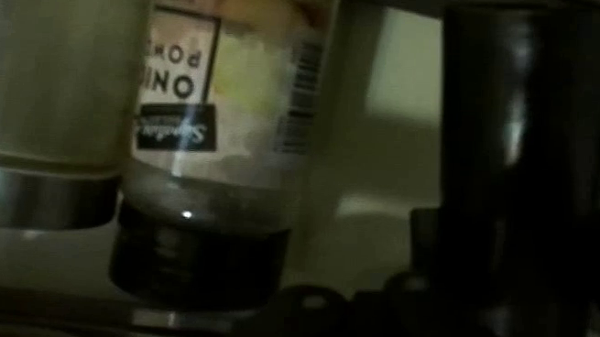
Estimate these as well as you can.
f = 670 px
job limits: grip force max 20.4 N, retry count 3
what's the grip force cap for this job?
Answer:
Grip force is capped at 20.4 N.
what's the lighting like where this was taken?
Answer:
dim, mostly in shadow
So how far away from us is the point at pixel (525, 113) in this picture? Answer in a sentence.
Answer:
Measured from the camera, the point at pixel (525, 113) is 5.0 in away.
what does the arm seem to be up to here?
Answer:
possibly reaching for or handling a container
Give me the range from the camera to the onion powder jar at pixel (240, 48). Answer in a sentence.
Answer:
The distance between the lens and the onion powder jar at pixel (240, 48) is 6.0 in.
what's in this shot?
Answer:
A dim, blurry close-up of an upside-down clear container with a dark cap and a printed label, another container at left, and a dark cylindrical shape at right.
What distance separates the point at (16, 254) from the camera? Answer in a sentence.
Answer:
The point at (16, 254) is at a depth of 7.7 in.
